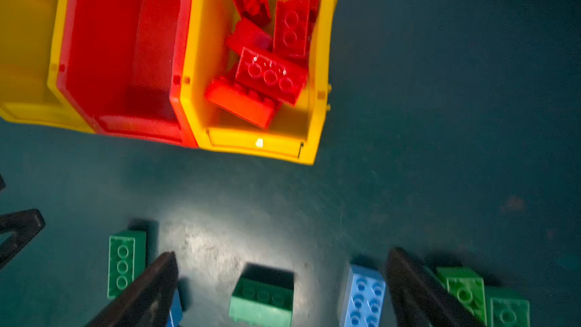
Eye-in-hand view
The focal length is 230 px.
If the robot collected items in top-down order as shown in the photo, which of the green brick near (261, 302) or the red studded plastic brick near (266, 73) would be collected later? The green brick
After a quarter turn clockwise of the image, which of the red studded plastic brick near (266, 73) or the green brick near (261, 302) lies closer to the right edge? The red studded plastic brick
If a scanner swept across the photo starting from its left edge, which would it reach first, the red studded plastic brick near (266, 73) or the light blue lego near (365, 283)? The red studded plastic brick
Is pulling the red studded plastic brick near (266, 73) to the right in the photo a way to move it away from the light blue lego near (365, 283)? No
